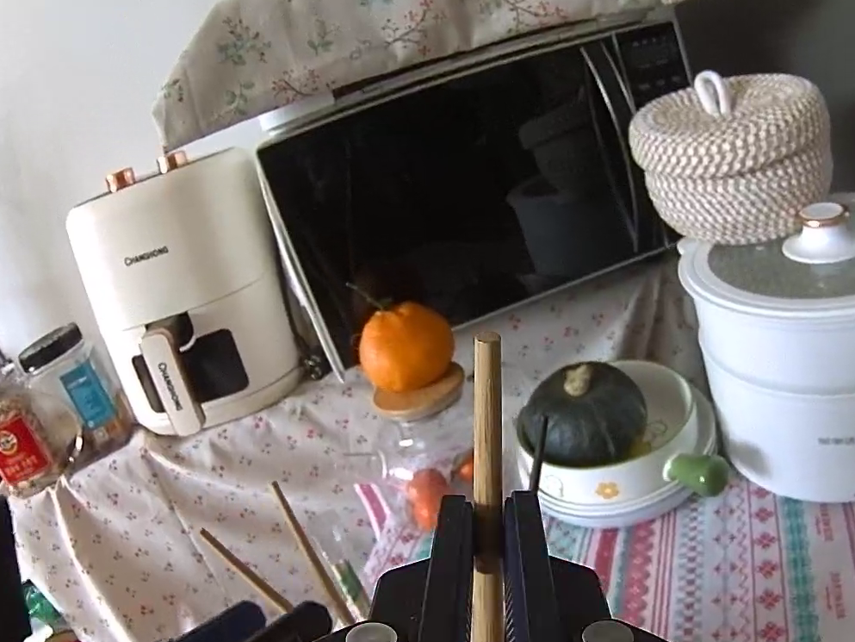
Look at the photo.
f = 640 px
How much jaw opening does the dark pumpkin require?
10.4 cm

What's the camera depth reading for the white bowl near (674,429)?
50.1 cm

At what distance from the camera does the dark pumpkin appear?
49.8 cm

